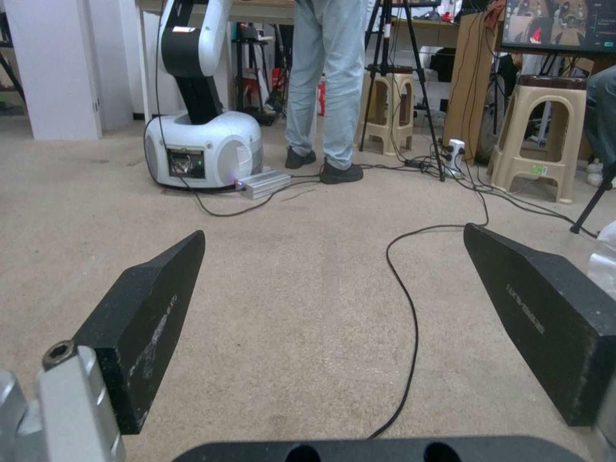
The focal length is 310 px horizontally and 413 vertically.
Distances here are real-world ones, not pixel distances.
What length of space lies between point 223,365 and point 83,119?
2.208 metres

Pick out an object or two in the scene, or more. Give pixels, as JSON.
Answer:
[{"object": "black cable", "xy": [416, 329]}]

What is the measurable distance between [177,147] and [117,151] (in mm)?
868

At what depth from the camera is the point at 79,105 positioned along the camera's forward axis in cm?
214.7

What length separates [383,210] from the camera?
1.398m

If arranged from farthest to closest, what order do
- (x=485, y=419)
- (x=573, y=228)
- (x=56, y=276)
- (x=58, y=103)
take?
(x=58, y=103) → (x=573, y=228) → (x=56, y=276) → (x=485, y=419)

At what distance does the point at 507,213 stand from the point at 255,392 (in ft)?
4.530

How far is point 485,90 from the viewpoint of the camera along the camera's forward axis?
2.022 meters

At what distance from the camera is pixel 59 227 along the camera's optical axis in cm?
113.3

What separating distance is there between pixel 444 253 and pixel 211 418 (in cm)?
87.8

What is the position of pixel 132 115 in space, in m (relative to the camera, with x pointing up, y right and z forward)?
(0.796, -1.633, 2.868)

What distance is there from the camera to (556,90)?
1581 mm

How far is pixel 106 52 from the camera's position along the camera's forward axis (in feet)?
8.138

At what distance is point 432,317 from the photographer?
0.833 metres

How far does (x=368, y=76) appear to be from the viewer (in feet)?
7.187

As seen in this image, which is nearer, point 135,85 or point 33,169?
point 33,169

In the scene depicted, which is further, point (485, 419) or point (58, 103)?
point (58, 103)

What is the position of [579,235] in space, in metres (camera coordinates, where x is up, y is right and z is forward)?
(-0.016, 1.156, 1.316)
